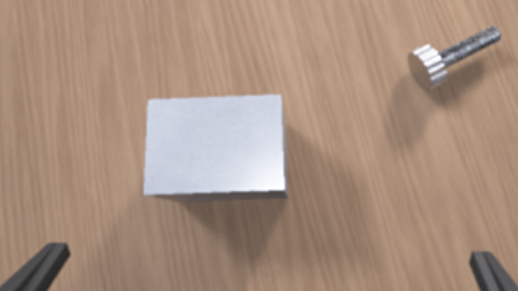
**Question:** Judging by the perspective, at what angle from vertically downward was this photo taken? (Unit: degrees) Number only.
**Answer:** 12

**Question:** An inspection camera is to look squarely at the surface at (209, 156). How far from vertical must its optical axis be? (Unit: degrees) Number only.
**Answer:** 0

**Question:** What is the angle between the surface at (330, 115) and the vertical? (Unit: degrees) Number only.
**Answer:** 90

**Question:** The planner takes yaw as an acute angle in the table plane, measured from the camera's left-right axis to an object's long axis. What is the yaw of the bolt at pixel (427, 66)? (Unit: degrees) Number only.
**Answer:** 26

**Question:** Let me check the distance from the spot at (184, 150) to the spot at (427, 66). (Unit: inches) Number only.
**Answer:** 4.1

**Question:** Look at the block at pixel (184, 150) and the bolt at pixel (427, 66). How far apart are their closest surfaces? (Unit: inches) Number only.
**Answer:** 2.4

